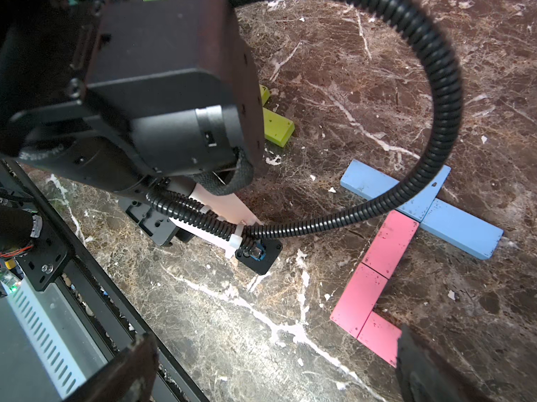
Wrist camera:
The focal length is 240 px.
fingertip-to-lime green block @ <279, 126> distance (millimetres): 256
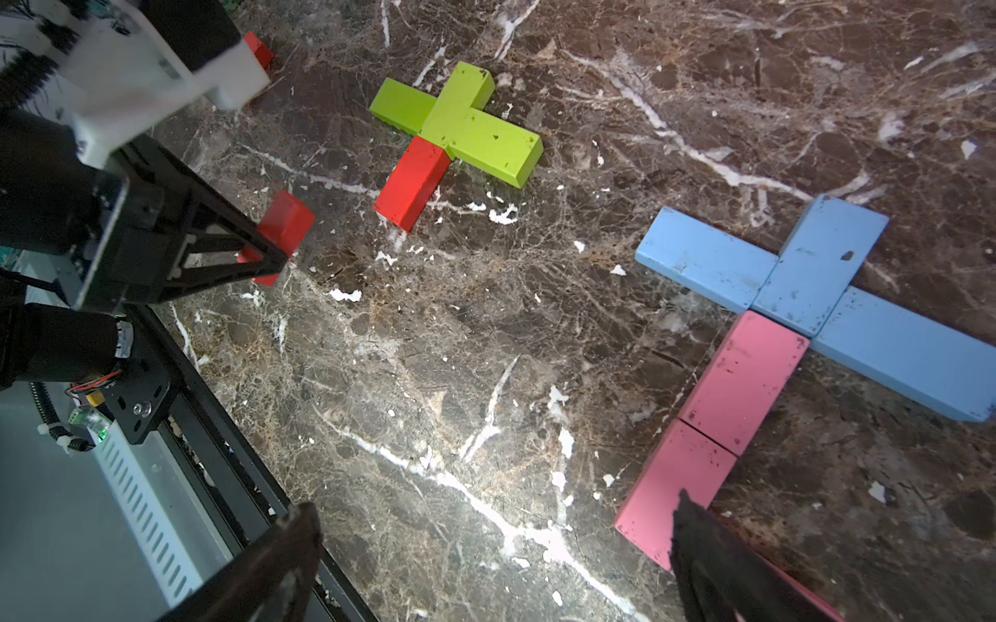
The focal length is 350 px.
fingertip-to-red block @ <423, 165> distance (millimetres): 227
